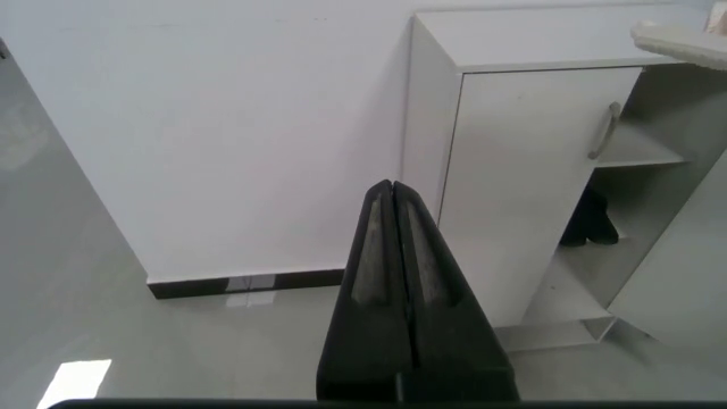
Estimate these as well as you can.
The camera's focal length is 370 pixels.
- What's the camera's distance to the point at (586,39)? Reply in plain English.
- I'd say 522 mm.
- The point at (93,258) and the point at (300,46): which of them is farther from the lens? Reply in plain English.
- The point at (93,258) lies farther out.
- What's the depth of the point at (66,276) in this frame? Reply in plain English.
- Somewhere near 1160 mm.
- What distance separates the point at (576,275) from the camera? Reply in plain English.
- Looks like 931 mm.
